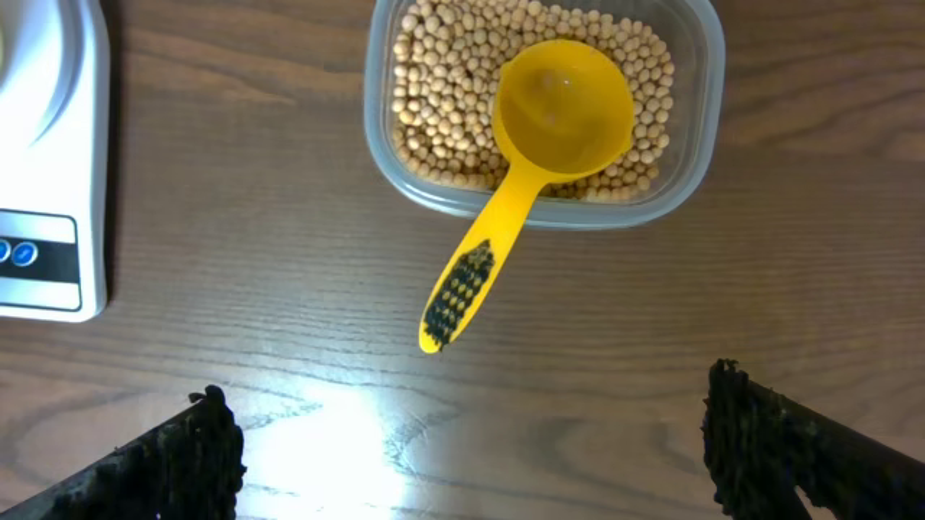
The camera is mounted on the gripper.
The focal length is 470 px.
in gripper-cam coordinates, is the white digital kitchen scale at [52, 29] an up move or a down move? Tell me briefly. It's up.
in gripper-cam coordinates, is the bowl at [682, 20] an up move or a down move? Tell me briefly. It's up.
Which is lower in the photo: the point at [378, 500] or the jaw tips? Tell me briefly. In the photo, the point at [378, 500] appears lower than the jaw tips.
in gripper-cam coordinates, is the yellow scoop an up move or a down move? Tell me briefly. It's up.
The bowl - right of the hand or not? Yes
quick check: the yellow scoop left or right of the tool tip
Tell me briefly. right
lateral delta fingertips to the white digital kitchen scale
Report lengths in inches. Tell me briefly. 7.9 inches left, more or less.
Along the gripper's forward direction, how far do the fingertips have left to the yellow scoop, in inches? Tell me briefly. I'd say 6.4 inches.
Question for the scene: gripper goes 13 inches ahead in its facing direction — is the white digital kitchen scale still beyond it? No
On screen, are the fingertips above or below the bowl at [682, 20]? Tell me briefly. The fingertips appear below the bowl at [682, 20] in the photo.
